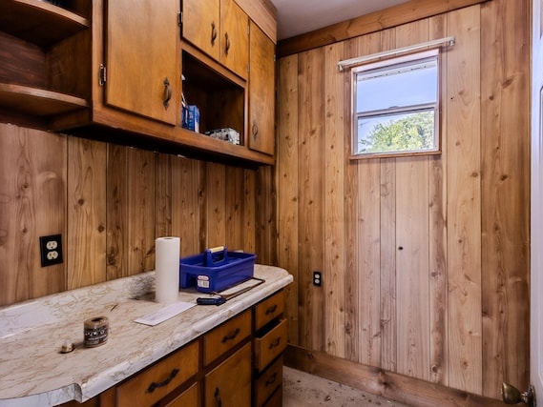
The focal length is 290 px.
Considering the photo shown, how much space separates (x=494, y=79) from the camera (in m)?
1.77

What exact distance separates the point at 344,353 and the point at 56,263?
2005 mm

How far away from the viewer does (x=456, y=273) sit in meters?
1.87

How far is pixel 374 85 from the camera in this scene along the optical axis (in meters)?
2.20

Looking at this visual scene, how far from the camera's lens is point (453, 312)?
187 centimetres

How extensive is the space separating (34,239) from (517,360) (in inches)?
103

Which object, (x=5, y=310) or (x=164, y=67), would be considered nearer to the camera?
(x=5, y=310)

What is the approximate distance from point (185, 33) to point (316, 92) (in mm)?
1241

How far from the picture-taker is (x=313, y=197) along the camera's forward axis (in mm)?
2370

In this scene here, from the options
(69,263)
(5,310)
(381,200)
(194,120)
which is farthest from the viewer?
(381,200)

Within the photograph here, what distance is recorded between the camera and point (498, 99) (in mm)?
1759

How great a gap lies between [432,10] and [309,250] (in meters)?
1.91

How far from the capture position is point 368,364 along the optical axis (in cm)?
212

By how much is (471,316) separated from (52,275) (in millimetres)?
2325

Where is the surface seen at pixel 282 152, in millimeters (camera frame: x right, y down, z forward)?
(101, -454, 2515)

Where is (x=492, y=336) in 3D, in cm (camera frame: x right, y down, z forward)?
(137, 83, 176)

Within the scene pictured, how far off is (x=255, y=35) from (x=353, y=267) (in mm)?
1810

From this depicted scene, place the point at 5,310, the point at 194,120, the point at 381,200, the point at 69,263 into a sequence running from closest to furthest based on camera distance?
the point at 5,310
the point at 69,263
the point at 194,120
the point at 381,200

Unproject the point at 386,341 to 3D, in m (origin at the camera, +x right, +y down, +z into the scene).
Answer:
(0.83, 1.00, 2.07)

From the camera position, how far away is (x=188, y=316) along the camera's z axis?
1.20 metres

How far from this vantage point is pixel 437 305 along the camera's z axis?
1.92 m

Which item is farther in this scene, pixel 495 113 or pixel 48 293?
pixel 495 113

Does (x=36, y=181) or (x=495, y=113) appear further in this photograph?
(x=495, y=113)
